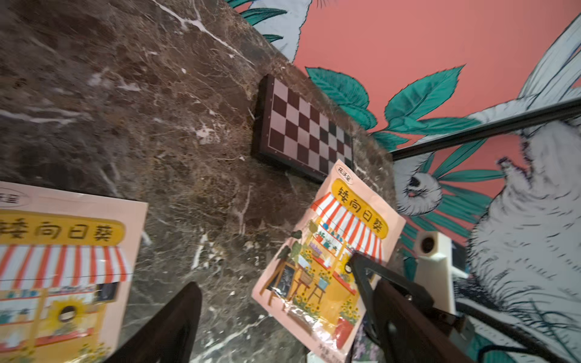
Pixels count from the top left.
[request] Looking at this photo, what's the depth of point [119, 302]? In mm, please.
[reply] ~189 mm.
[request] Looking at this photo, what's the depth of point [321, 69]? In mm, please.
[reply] ~513 mm.
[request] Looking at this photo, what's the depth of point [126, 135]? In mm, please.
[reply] ~219 mm.
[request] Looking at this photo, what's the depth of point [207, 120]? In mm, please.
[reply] ~288 mm.
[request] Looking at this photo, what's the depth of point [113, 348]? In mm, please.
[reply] ~180 mm.
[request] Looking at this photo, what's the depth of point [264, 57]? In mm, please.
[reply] ~396 mm.
